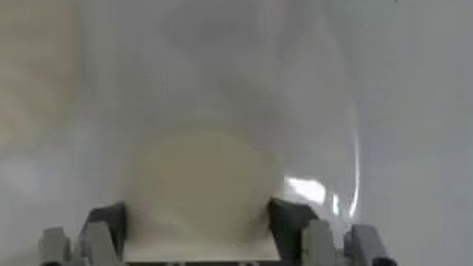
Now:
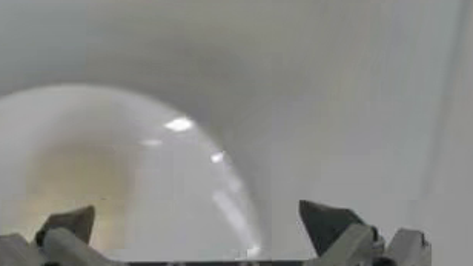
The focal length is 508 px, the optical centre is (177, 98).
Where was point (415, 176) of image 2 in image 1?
out of view
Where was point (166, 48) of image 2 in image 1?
out of view
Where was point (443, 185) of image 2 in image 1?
out of view
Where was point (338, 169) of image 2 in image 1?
out of view
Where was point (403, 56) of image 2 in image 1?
out of view
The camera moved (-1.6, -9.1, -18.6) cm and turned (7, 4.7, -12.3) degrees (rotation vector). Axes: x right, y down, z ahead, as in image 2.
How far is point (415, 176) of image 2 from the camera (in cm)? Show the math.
Same point in image 1: out of view, so can't triangulate
Estimated depth ≈ 51.4 cm
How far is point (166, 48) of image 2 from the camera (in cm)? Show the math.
Same point in image 1: out of view, so can't triangulate
Estimated depth ≈ 41.8 cm
